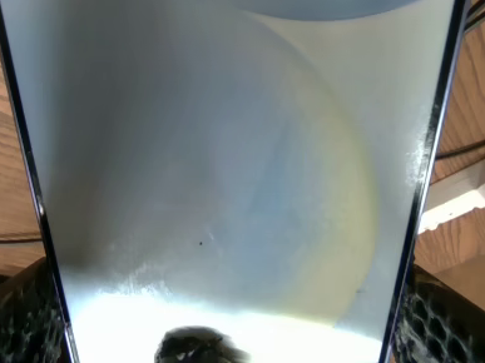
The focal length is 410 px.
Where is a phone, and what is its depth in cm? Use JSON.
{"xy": [229, 43], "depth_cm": 6.3}
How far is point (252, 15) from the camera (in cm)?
6.2
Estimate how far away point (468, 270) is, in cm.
70.2
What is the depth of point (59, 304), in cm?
8.7
